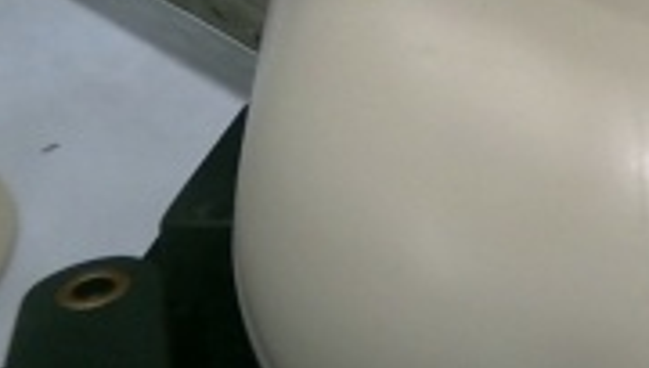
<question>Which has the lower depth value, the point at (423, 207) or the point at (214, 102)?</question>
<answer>the point at (423, 207)</answer>
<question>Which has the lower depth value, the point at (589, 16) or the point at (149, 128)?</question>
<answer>the point at (589, 16)</answer>
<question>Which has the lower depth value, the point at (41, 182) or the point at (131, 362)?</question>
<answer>the point at (131, 362)</answer>
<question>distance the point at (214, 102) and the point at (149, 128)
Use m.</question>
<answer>0.025 metres</answer>
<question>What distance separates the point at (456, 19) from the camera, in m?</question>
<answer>0.067 metres</answer>
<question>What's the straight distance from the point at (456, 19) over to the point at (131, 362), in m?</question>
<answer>0.039 metres</answer>
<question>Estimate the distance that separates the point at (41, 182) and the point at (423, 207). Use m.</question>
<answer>0.262 metres</answer>
